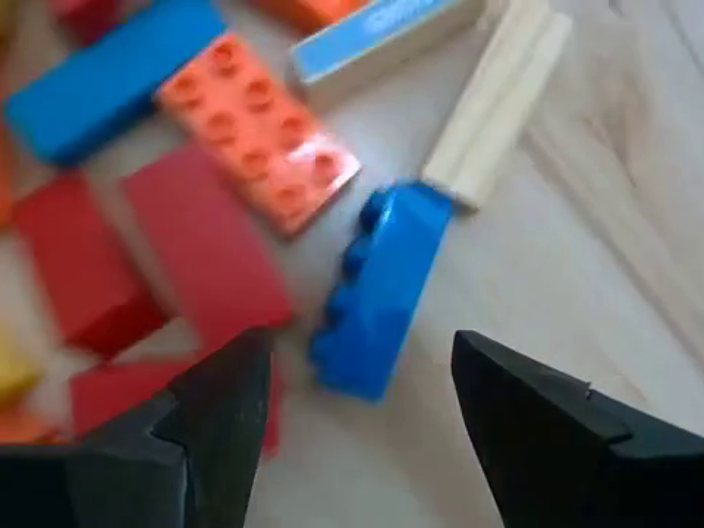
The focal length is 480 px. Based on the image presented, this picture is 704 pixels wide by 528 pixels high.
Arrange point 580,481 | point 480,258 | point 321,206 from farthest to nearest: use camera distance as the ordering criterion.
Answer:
point 480,258 → point 321,206 → point 580,481

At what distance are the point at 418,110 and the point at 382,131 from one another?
16 millimetres

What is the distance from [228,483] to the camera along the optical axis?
7.2 cm

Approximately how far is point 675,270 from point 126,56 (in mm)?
214

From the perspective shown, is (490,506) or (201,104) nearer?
(201,104)

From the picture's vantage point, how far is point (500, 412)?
0.085 m

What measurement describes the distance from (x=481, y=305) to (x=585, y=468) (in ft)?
0.381

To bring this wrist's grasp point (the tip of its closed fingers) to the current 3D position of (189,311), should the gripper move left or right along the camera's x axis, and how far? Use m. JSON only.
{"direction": "left", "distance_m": 0.051}

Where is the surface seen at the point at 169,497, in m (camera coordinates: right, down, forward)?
(-0.020, 0.025, 0.050)

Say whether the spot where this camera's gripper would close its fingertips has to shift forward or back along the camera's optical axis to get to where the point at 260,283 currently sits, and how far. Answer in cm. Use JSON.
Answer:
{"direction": "forward", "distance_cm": 3.0}

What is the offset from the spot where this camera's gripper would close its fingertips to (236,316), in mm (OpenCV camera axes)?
(-38, -4, 29)

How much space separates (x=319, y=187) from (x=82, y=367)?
10.3 cm

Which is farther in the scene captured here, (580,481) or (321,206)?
(321,206)

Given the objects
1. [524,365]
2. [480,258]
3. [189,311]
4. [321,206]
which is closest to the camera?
[524,365]

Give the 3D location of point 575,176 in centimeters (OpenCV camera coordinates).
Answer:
(8.5, -3.3, 18.6)

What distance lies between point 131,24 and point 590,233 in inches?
7.08

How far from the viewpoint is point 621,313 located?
0.185 meters

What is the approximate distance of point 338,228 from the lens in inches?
6.83

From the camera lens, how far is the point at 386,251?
0.143 m

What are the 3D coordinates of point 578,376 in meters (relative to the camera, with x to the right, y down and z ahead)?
(0.084, 0.042, 0.182)

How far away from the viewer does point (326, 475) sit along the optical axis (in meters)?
0.168

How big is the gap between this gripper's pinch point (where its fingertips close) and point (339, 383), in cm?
3.6

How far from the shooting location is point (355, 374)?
140mm

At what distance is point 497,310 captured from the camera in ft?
0.588

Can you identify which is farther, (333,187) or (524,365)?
(333,187)

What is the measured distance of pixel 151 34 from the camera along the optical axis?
0.154 meters

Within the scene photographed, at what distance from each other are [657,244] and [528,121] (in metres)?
0.068
